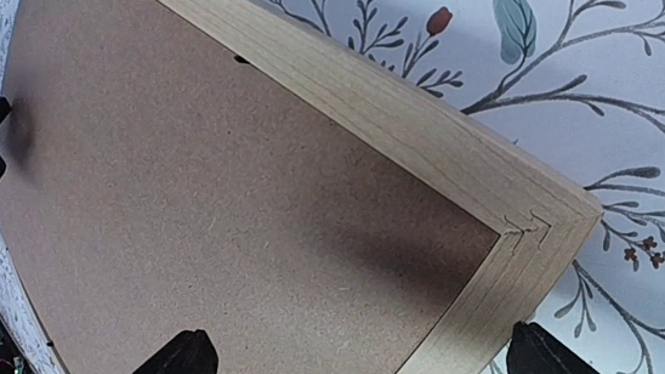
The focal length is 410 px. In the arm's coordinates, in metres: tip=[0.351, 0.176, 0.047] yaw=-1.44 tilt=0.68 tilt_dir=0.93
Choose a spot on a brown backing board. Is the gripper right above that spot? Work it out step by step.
Brown backing board: at (176, 193)
Spot straight below the gripper: (394, 323)
Gap right in the image ~ -0.094 m
Gap up in the image ~ 0.034 m
Image right, in the arm's axes = (cos(yaw), sin(yaw)) = (cos(-1.44), sin(-1.44)) = (0.130, -0.991)
Image up, in the arm's axes = (-sin(yaw), cos(yaw)) = (0.991, 0.130)
Move = gap right * image right + gap up * image up = -0.094 * (0.130, -0.991) + 0.034 * (0.991, 0.130) = (0.021, 0.098) m
Goal = tip + move = (0.351, 0.176) + (0.021, 0.098) = (0.372, 0.274) m
Length of the move = sqrt(0.021**2 + 0.098**2) = 0.100 m
Lined up (within 0.02 m)? 0.100 >= 0.02, so no
